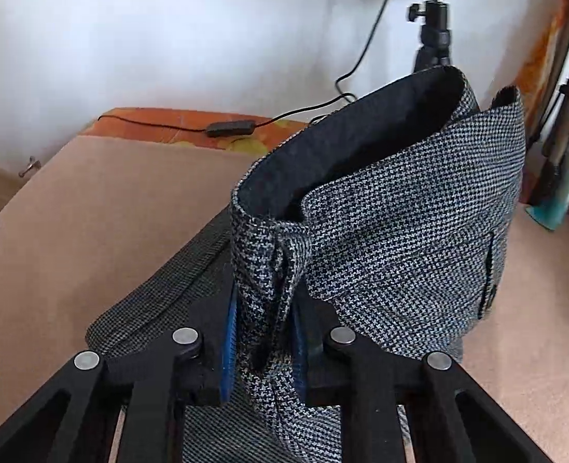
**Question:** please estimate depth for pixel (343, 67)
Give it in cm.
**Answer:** Approximately 36.3 cm

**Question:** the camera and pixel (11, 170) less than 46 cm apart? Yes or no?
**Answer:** No

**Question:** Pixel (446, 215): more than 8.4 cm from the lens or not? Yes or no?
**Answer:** Yes

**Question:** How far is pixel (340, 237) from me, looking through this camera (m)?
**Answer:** Approximately 0.117 m

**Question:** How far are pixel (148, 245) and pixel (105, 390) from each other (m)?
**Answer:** Approximately 0.256 m

